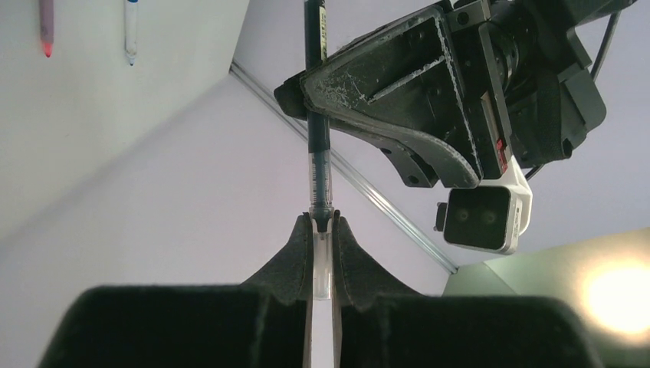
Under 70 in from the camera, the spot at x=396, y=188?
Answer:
yes
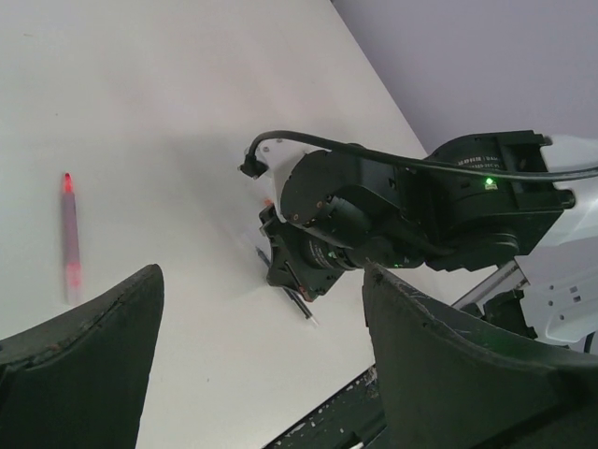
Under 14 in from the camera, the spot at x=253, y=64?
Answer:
no
